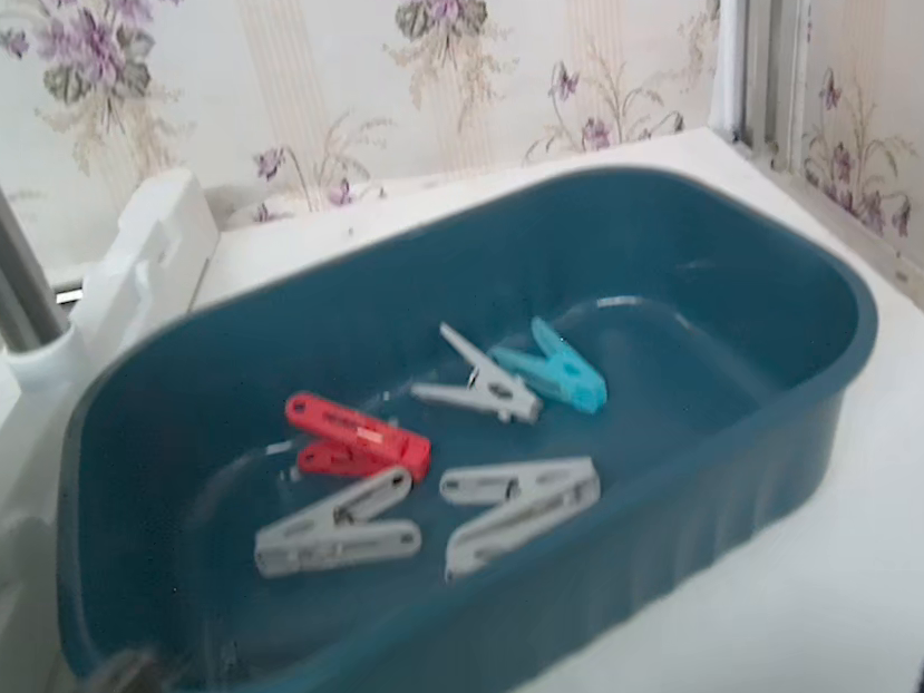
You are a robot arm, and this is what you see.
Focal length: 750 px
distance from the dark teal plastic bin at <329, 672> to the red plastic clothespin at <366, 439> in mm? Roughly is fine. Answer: Looks like 127 mm.
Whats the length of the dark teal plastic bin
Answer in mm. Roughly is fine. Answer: close to 244 mm
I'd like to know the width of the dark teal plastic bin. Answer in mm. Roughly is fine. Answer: I'd say 164 mm.
